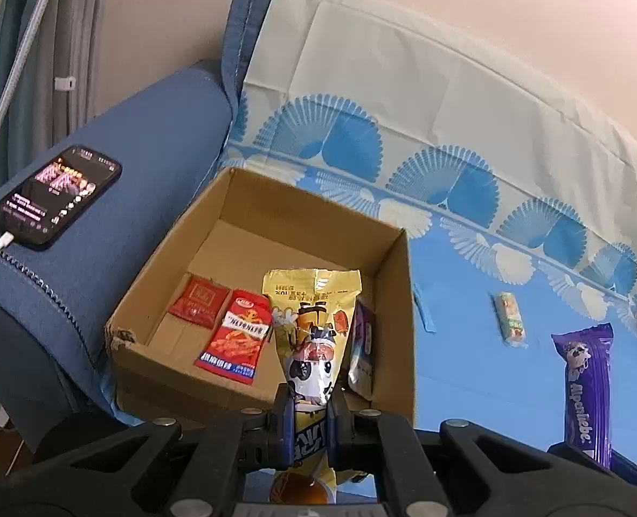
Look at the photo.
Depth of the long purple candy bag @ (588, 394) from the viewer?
roughly 6.0 in
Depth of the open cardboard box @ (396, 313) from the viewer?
roughly 18.9 in
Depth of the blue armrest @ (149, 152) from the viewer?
roughly 18.9 in
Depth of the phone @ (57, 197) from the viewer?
roughly 12.9 in
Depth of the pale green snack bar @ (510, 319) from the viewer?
roughly 26.7 in
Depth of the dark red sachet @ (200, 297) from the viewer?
roughly 18.3 in
